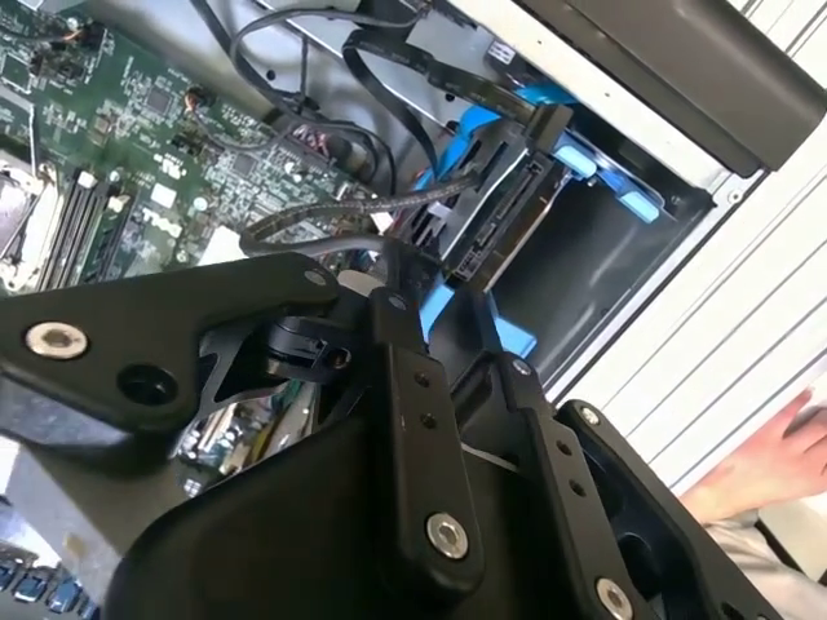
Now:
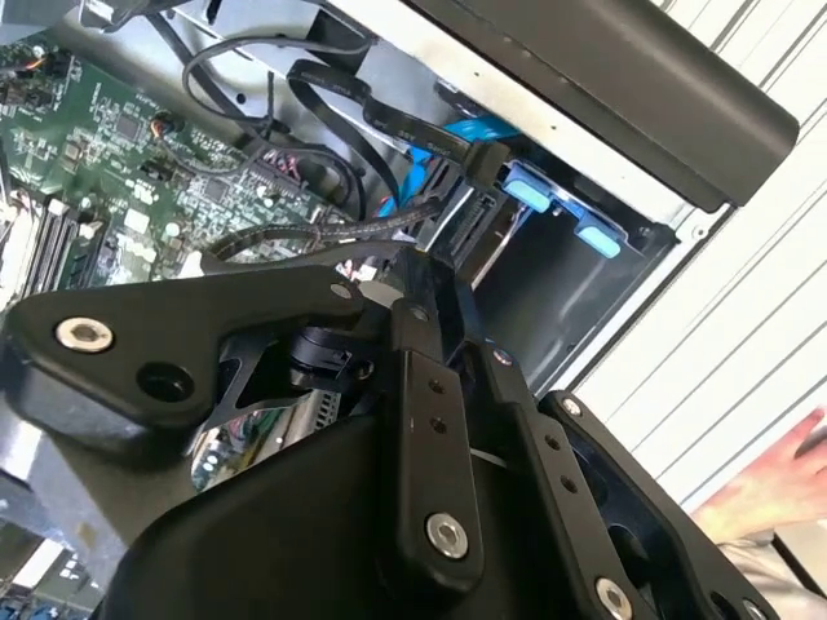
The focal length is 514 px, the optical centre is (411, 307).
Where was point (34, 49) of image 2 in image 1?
[68, 21]
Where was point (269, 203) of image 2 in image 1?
[297, 179]
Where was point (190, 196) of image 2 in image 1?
[218, 172]
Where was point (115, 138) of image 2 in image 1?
[145, 112]
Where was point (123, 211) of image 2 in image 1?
[150, 185]
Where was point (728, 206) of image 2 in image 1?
[762, 171]
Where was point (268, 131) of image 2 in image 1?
[299, 106]
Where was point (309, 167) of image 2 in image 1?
[338, 143]
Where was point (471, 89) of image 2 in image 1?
[533, 56]
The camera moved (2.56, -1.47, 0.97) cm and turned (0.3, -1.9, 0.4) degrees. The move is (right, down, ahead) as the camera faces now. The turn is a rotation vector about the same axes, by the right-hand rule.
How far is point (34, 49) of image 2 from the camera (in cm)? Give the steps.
Same point in image 1: (68, 21)
Lens distortion: small
Corrected for the turn = (68, 21) rotated by (-0.3, 1.9, -0.4) degrees = (91, 33)
Parallax in x = 91 − 34 = 57 px
Pixels from centre = 91 − 411 = -320 px
Depth = (focal length × move right − pixels from centre × move ahead) ÷ parallax = (514 × 2.56 − (-320) × 0.97) ÷ 57 = (1315.84 − (-310.4)) ÷ 57 = 1626.24 ÷ 57 = 28.5 cm
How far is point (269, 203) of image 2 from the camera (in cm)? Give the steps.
Same point in image 1: (297, 179)
Lens distortion: small
Corrected for the turn = (297, 179) rotated by (-0.3, 1.9, -0.4) degrees = (314, 183)
Parallax in x = 314 − 269 = 45 px
Pixels from centre = 314 − 411 = -97 px
Depth = (focal length × move right − pixels from centre × move ahead) ÷ parallax = (514 × 2.56 − (-97) × 0.97) ÷ 45 = (1315.84 − (-94.09)) ÷ 45 = 1409.93 ÷ 45 = 31.3 cm
